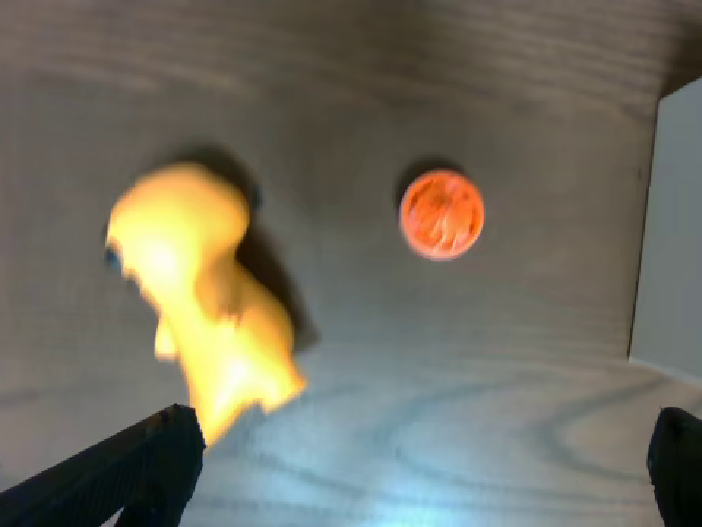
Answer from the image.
<question>How far ahead, along the approach direction, is the orange toy at (442, 202) from the gripper fingers, in centimeters?</question>
<answer>Around 20.5 centimeters to go.</answer>
<question>to reach the orange toy at (442, 202) do the jaws go right? Answer yes or no.</question>
<answer>yes</answer>
